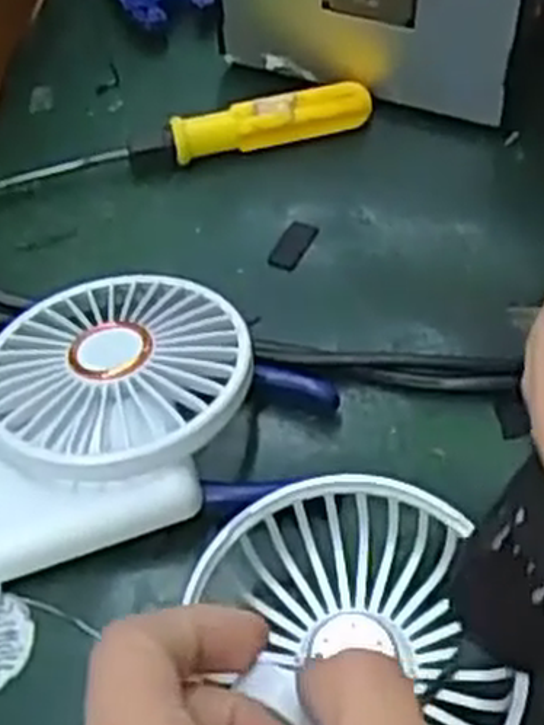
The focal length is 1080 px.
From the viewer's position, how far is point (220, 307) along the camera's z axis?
0.361 meters

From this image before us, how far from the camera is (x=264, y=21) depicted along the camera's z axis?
433 mm

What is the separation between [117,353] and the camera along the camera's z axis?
0.345 m

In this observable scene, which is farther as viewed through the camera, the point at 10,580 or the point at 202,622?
the point at 10,580

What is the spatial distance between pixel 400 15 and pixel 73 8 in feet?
0.568

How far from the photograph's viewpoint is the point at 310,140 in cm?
43.6

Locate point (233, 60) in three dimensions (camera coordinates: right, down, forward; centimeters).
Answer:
(-1.7, -13.0, 45.6)

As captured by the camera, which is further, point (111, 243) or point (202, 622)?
point (111, 243)

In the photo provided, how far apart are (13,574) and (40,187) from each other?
16.3cm

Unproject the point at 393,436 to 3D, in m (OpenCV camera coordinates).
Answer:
(0.040, 0.024, 0.362)

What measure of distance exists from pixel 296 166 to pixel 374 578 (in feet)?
0.589

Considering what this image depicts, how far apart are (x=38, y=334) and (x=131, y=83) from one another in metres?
0.154

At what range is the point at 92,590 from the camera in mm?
337

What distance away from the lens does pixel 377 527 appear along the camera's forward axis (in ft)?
1.095

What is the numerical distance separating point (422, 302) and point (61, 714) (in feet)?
0.596

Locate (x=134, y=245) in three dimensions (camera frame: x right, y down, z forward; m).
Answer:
(-0.053, -0.045, 0.412)

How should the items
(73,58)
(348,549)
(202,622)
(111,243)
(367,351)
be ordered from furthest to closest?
(73,58) > (111,243) > (367,351) > (348,549) > (202,622)

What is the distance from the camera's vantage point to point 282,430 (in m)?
0.362

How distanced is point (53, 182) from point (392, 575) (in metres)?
0.208

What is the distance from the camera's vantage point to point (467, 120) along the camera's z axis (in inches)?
17.06

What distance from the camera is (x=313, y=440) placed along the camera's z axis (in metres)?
0.361

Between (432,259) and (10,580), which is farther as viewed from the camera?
(432,259)

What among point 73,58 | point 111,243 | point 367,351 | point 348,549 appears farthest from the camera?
point 73,58
